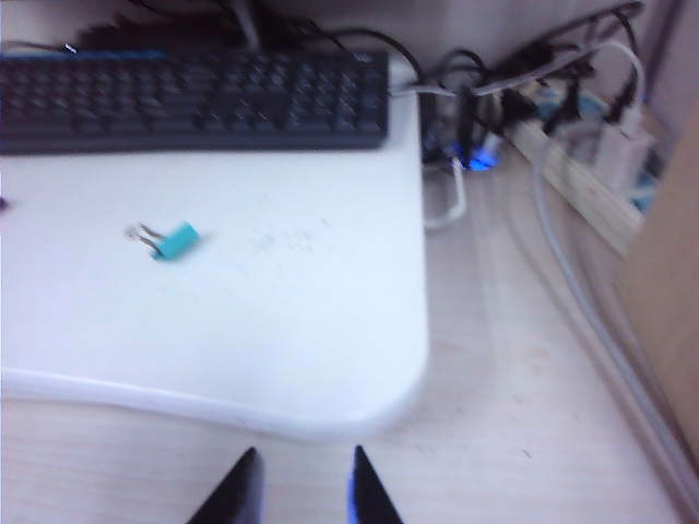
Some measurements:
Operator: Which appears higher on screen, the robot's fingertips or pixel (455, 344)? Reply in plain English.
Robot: In the photo, pixel (455, 344) appears higher than the robot's fingertips.
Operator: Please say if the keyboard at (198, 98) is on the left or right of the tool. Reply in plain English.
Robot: Left for the keyboard at (198, 98).
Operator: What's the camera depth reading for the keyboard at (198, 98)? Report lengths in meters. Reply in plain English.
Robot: The keyboard at (198, 98) sits about 0.414m away.
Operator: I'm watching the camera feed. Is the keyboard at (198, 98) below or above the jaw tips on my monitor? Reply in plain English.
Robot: In the image, the keyboard at (198, 98) is above the jaw tips.
